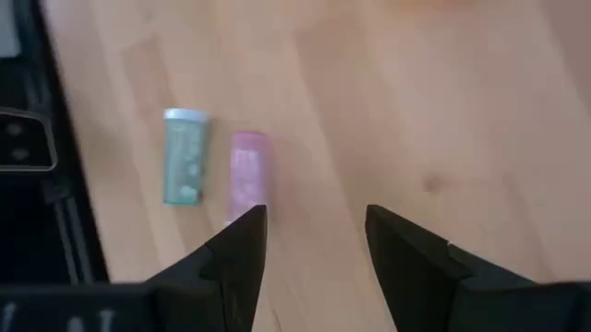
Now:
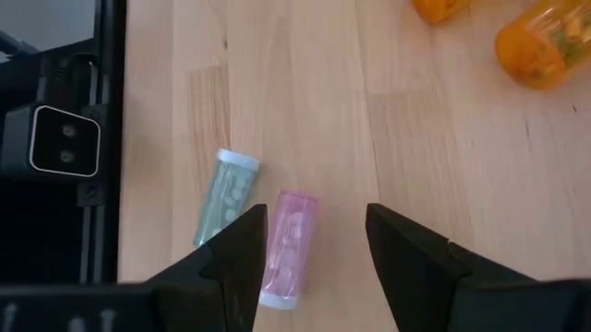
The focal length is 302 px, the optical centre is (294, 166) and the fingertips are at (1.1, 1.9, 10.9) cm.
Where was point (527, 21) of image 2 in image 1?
out of view
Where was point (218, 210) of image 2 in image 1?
[180, 168]
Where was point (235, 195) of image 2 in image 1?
[193, 150]
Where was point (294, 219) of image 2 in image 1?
[249, 156]
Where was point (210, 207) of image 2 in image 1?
[171, 165]
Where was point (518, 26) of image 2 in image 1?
out of view
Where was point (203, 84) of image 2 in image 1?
[138, 58]
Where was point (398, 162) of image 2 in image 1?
[329, 93]
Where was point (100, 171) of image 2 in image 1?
[59, 164]
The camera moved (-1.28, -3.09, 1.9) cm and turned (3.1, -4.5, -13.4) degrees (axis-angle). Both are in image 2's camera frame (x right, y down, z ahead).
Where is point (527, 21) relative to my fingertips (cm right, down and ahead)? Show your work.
In image 1: out of view, so can't triangulate
Depth ≈ 14.4 cm
Right of the camera ≈ 11.3 cm
Down from the camera ≈ -7.0 cm
From the fingertips = (right, down, depth) - fingertips = (11.3, -7.0, 14.4) - (1.1, 1.9, 10.9) = (10.2, -8.9, 3.5) cm
Between the fingers? no
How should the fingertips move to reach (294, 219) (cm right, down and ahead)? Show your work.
In image 1: (249, 156)
Lens distortion: small
Corrected for the turn = (249, 156) rotated by (-3.1, 4.5, 13.4) degrees = (274, 165)
Disparity in y = 165 - 219 = -54 px
Pixels from centre = 165 - 166 = -1 px
Depth = (focal length * move down - pixels from centre * move ahead) / disparity = (302 * (-3.09) - (-1) * 1.9) / (-54) = (-933.18 - (-1.9)) / (-54) = -931.28 / (-54) = 17.2 cm
Right of the camera = (x - centre x) * depth / focal length = (294 - 294) * 17.2 / 302 = 0.0 cm
Down from the camera = (y - centre y) * depth / focal length = (219 - 166) * 17.2 / 302 = 3.0 cm
From the fingertips = (right, down, depth) - fingertips = (0.0, 3.0, 17.2) - (1.1, 1.9, 10.9) = (-1.1, 1.1, 6.3) cm
Between the fingers? no
